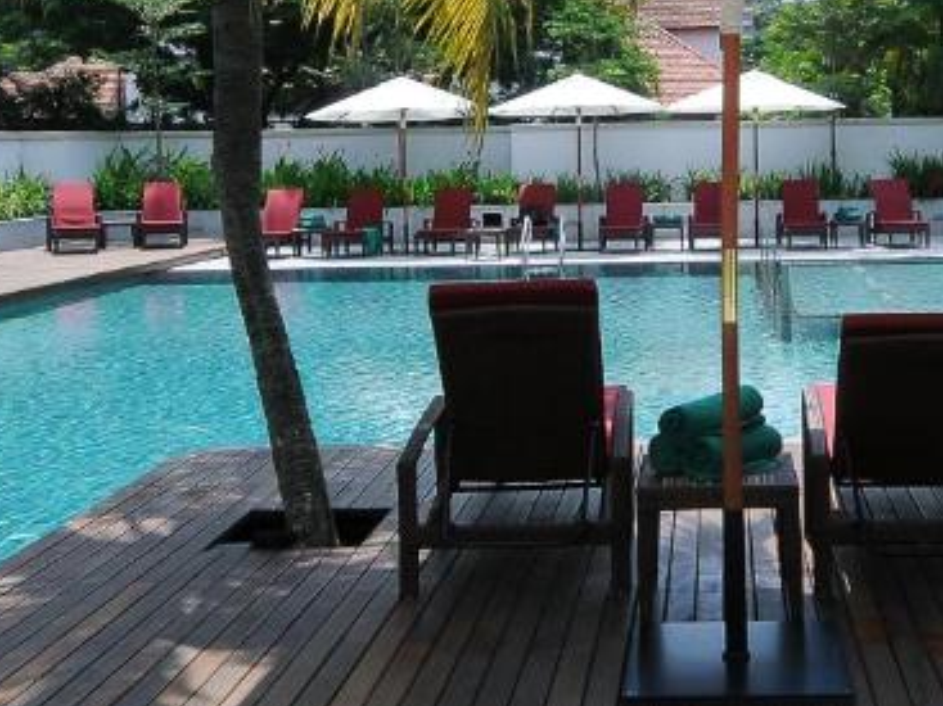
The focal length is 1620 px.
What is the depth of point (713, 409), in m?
4.824
